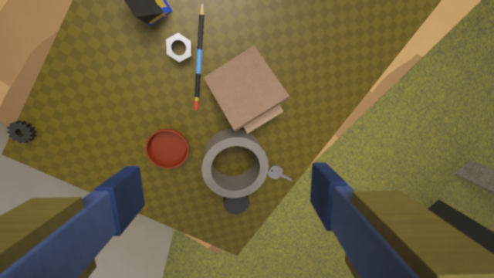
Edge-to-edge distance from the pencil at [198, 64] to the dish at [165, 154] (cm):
4.3
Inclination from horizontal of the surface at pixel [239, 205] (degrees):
0
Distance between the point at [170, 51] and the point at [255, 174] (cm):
22.2
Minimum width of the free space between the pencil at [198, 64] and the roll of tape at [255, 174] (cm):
4.9
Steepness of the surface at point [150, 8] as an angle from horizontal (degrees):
59
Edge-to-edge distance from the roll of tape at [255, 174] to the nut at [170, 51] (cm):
12.1
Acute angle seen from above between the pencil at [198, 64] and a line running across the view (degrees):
83
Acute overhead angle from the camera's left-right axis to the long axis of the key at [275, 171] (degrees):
32
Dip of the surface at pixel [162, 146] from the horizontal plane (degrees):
0
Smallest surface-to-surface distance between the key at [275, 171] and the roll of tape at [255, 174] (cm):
1.9
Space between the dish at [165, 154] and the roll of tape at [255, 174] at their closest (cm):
2.4
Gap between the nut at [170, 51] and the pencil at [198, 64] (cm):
0.7
